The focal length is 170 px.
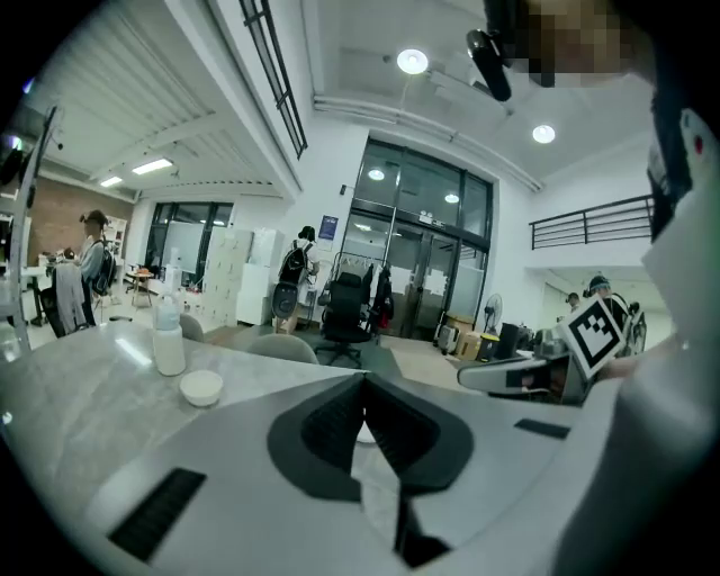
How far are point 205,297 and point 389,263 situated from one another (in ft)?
11.65

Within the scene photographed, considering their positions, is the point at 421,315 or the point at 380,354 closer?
the point at 380,354

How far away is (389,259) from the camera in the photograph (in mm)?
3360

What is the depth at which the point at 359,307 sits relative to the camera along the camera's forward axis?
2279mm

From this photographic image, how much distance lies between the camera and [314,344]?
2336mm

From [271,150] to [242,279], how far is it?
77.19 inches

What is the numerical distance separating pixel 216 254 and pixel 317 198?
2104 mm

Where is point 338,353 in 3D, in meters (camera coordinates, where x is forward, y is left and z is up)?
(1.987, 0.270, -0.787)

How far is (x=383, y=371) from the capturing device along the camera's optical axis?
197.6cm

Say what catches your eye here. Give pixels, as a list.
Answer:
- dish (200, 388)
- bottle (170, 343)

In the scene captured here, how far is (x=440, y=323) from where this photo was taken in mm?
3329

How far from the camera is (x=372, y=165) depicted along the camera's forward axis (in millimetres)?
3277

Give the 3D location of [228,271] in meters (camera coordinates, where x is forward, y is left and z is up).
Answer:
(2.441, 2.216, 0.302)

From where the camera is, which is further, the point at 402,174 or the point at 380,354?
the point at 402,174

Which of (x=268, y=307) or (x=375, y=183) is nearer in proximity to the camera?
(x=268, y=307)

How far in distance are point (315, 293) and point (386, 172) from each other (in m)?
3.02

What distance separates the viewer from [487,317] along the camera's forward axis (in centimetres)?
318.3

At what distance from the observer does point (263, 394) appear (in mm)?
365
